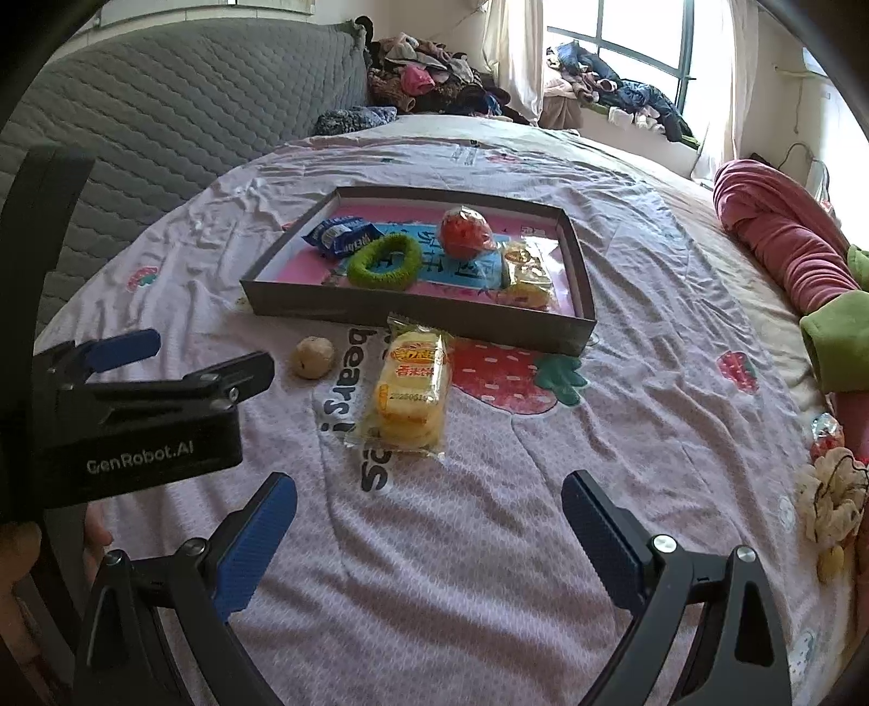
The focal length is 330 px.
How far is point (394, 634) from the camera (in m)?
0.117
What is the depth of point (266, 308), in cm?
27.1
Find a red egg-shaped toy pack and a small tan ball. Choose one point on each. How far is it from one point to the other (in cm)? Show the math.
Red egg-shaped toy pack: pixel (463, 231), depth ~ 27.6 cm
Small tan ball: pixel (312, 359), depth ~ 22.2 cm
Offset across the image ~ 16.1 cm
Depth offset = 27.6 - 22.2 = 5.4 cm
Distance = sqrt(offset across the image**2 + depth offset**2) = sqrt(16.1**2 + 5.4**2) = 17.0 cm
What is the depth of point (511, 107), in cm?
156.4
